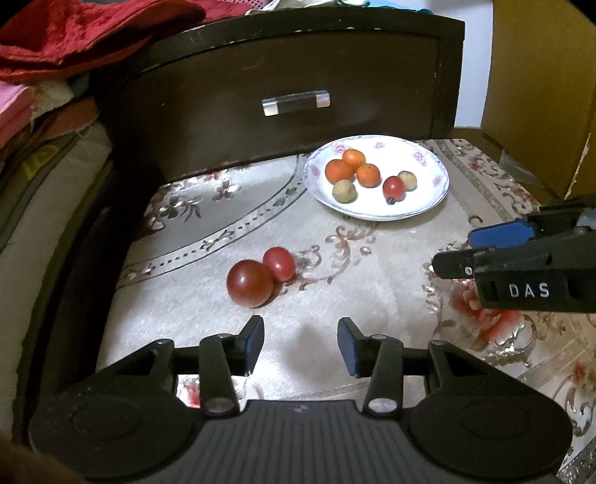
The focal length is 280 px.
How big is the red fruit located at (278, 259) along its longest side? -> 3cm
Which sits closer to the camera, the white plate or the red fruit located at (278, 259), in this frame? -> the red fruit
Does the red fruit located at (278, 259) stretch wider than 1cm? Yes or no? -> yes
